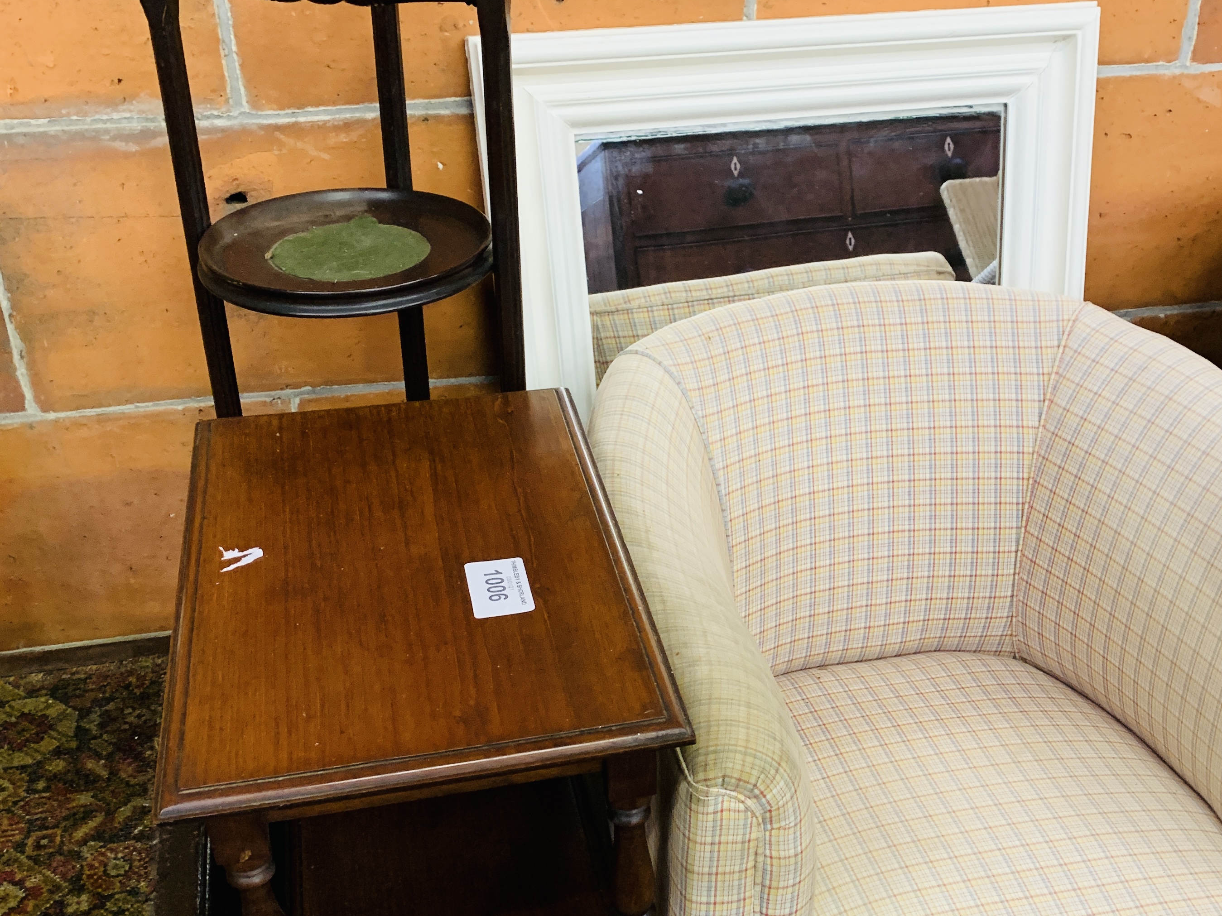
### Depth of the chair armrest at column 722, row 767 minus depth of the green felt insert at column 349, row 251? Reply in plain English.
Looks like -22 cm.

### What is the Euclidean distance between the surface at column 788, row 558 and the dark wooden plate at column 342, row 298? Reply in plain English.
About 52 cm.

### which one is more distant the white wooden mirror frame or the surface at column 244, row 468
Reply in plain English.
The white wooden mirror frame sits farther back.

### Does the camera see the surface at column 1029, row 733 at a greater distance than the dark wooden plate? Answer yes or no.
yes

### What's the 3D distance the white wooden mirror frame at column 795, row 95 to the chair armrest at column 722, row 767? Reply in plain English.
approx 85 cm

